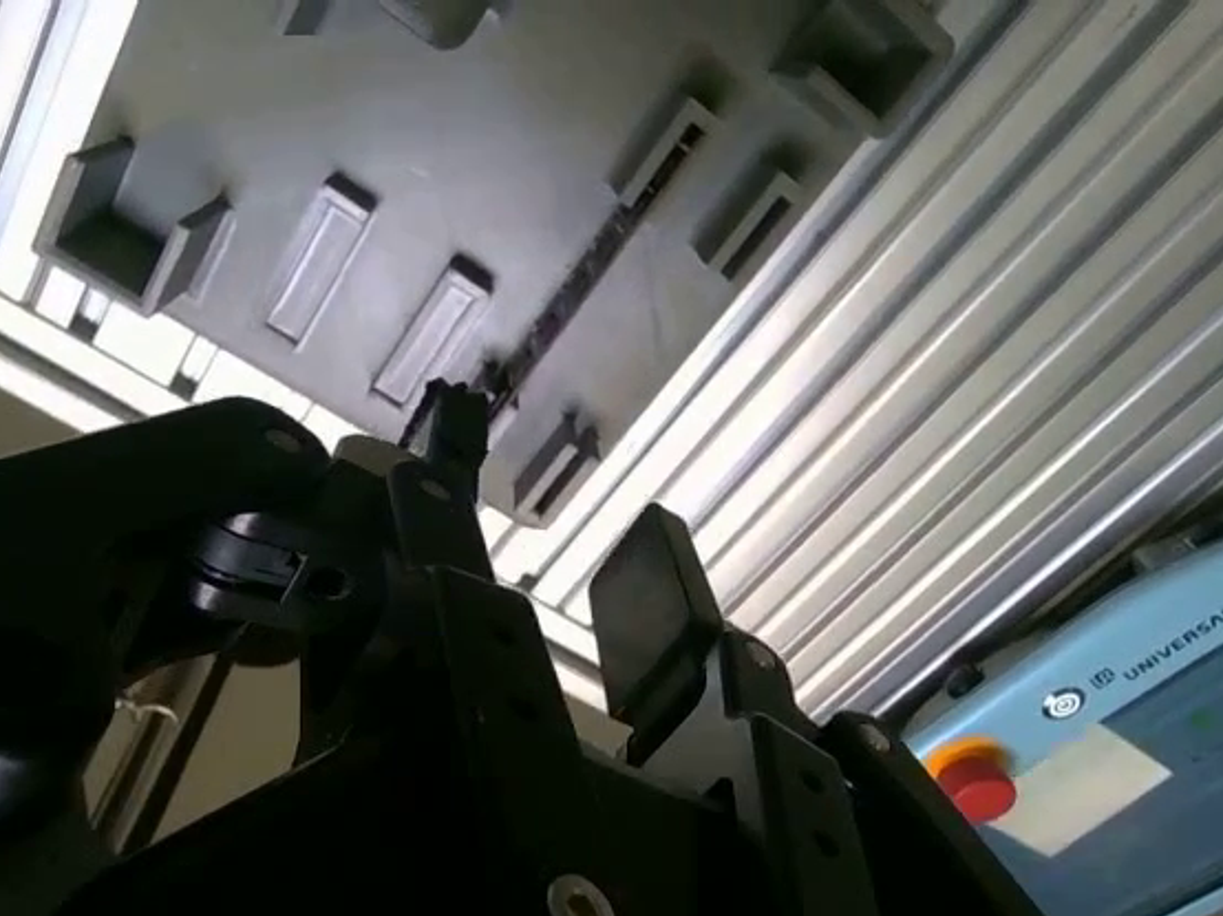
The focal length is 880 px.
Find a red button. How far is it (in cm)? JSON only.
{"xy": [974, 782], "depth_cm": 35.7}
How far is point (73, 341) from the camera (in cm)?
31.9
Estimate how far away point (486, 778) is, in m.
0.07
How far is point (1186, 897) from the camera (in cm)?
43.6
